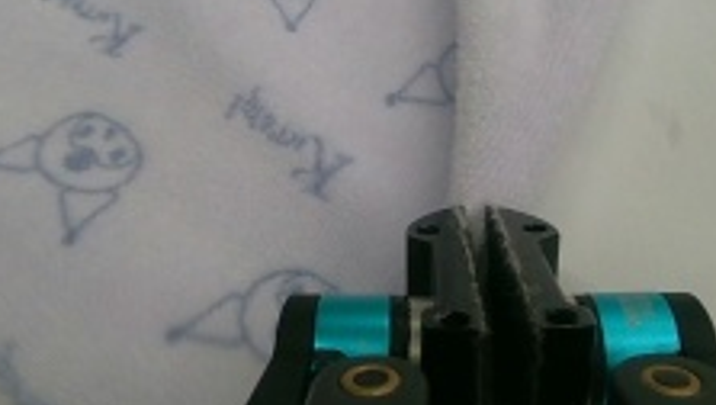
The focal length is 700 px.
Tell me the distance between point (476, 297) and the cloth at (46, 101).
11.5 cm
Which has more distance from the camera: point (142, 345) or point (431, 130)?
point (431, 130)
What's the depth of point (425, 69) in this frame?
16.6 cm
